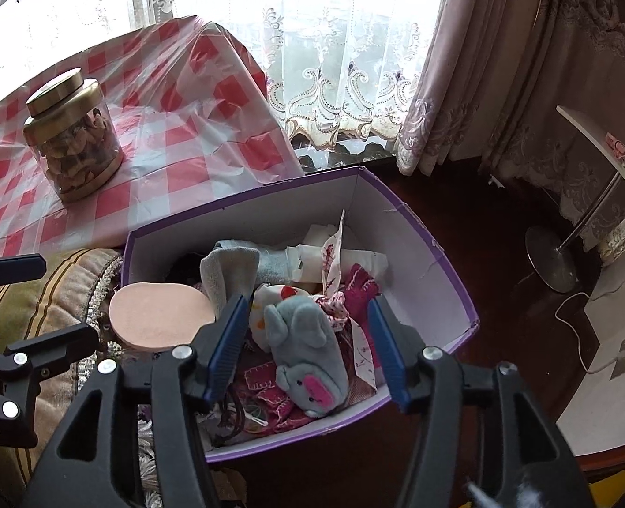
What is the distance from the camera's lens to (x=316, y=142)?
106.5 centimetres

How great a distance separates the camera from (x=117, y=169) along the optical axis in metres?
0.317

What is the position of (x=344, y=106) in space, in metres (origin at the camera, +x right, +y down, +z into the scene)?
(0.137, -0.609, 1.007)

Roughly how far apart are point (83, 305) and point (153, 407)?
0.178 meters

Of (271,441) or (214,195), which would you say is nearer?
(271,441)

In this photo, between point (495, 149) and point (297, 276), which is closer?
point (297, 276)

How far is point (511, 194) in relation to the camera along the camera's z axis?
132.2 centimetres

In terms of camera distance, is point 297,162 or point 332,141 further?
point 332,141

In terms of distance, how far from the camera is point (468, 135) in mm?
1116

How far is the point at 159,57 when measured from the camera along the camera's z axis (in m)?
0.419

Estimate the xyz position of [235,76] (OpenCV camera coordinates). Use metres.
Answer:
(-0.114, -0.259, 0.326)

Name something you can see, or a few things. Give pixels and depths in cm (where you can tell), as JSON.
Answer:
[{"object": "purple box", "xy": [445, 263], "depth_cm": 26.4}, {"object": "gold lid", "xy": [62, 109]}, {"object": "pink snout", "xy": [318, 391], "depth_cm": 22.3}]

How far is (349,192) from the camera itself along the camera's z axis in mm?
352

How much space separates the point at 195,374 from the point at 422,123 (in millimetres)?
1104

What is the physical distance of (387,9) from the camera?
657mm

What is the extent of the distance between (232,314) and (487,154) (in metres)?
1.691

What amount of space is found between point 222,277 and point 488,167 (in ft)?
5.472

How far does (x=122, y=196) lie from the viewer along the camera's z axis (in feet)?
0.946
